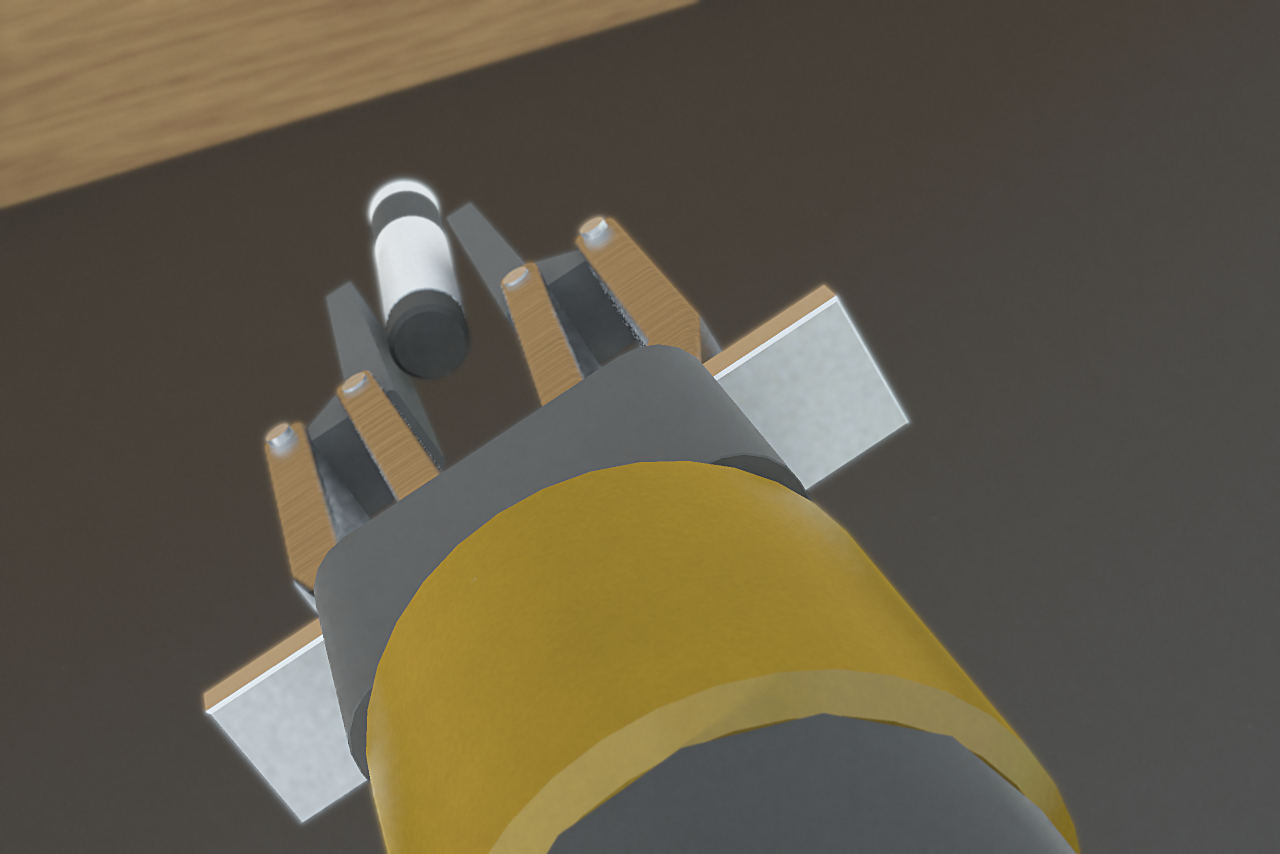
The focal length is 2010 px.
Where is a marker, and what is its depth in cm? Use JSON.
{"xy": [418, 283], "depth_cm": 36.5}
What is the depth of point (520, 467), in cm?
24.9
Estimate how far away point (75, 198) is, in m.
2.384
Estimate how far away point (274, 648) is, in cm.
26.9
